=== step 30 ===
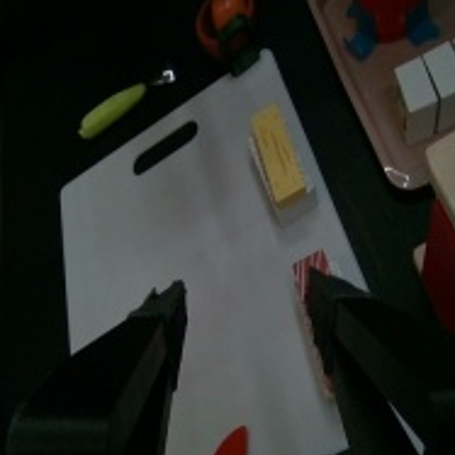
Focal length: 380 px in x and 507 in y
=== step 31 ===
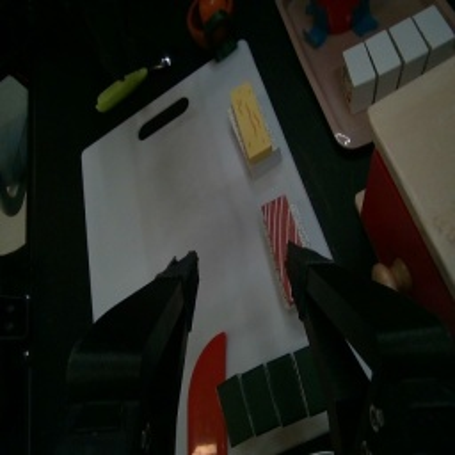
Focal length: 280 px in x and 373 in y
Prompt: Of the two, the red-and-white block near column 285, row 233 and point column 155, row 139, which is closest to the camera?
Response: Of point column 155, row 139 and the red-and-white block near column 285, row 233, the one nearer the lens is the red-and-white block near column 285, row 233.

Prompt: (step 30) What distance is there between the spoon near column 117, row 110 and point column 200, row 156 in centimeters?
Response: The real-world distance between the spoon near column 117, row 110 and point column 200, row 156 is approximately 12.9 centimeters.

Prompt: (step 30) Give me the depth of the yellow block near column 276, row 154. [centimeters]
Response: The yellow block near column 276, row 154 sits 32.1 centimeters from the camera.

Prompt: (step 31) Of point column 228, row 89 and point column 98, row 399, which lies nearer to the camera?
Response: Between point column 228, row 89 and point column 98, row 399, the lens is nearest to point column 98, row 399.

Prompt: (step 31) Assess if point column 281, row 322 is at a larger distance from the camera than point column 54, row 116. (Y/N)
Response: N

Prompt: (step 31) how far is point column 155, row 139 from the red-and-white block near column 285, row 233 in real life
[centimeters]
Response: Straight-line distance, the red-and-white block near column 285, row 233 to point column 155, row 139: 21.7 centimeters.

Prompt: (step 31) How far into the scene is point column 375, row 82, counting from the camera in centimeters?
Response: Point column 375, row 82 is at a depth of 26.6 centimeters.

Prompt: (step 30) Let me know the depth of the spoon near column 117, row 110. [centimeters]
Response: The camera sees the spoon near column 117, row 110 at a depth of 45.4 centimeters.

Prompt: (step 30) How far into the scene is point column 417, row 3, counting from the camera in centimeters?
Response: The camera sees point column 417, row 3 at a depth of 33.0 centimeters.

